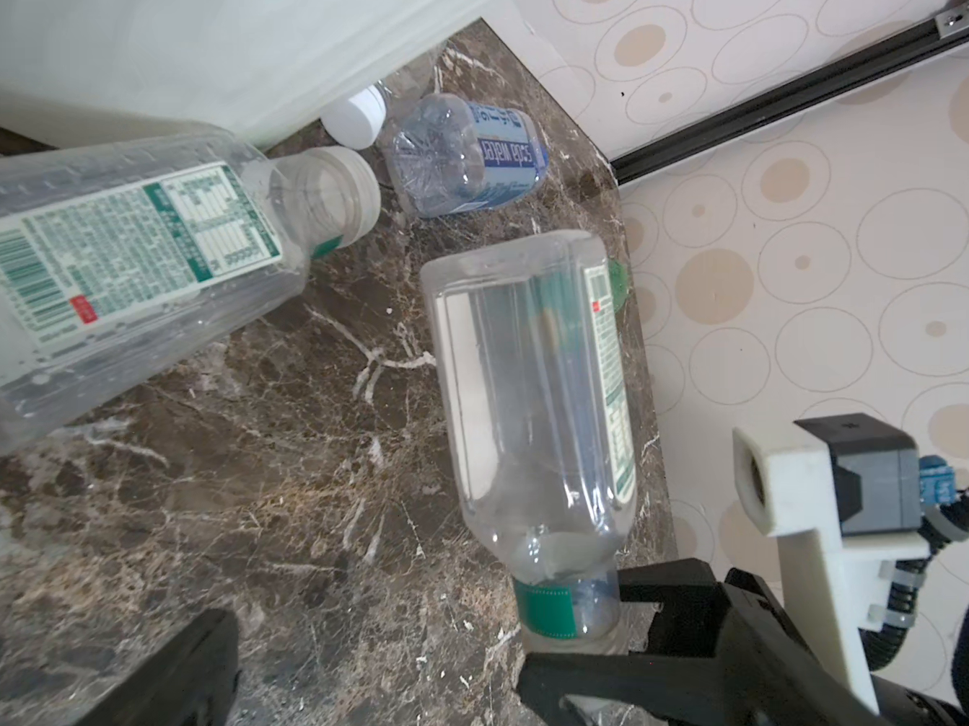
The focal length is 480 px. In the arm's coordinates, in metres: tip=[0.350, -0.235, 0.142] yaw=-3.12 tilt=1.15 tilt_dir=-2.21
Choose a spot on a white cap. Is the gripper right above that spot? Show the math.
White cap: at (353, 120)
Spot straight below the gripper: (160, 600)
Offset right in the picture ≈ 0.043 m
Offset up in the picture ≈ 0.213 m
Picture right, in the arm's axes = (cos(yaw), sin(yaw)) = (cos(-3.12), sin(-3.12)) = (-1.000, -0.022)
Picture up, in the arm's axes = (-sin(yaw), cos(yaw)) = (0.022, -1.000)
Move = offset right * picture right + offset up * picture up = 0.043 * (-1.000, -0.022) + 0.213 * (0.022, -1.000) = (-0.038, -0.214) m
Goal = tip + move = (0.350, -0.235) + (-0.038, -0.214) = (0.312, -0.449) m
Length of the move = sqrt((-0.038)^2 + (-0.214)^2) = 0.217 m
Lined up (within 0.02 m)? 0.217 >= 0.02, so no
